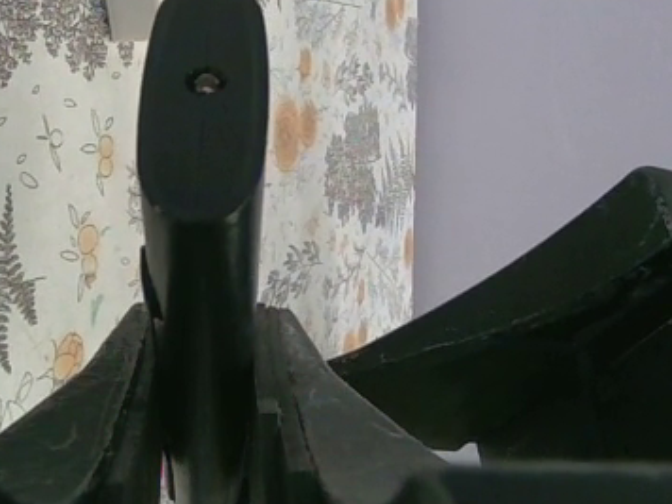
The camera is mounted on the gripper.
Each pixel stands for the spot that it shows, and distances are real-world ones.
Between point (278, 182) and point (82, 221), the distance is 20.2 centimeters.
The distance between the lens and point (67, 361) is 28.6 centimeters.
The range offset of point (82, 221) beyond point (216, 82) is 19.9 centimeters.
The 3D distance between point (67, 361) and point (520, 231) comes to 63.5 centimeters.
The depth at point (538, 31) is 82.0 centimeters.
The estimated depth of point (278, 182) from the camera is 48.1 centimeters.
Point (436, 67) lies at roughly 85.2 centimeters from the camera.
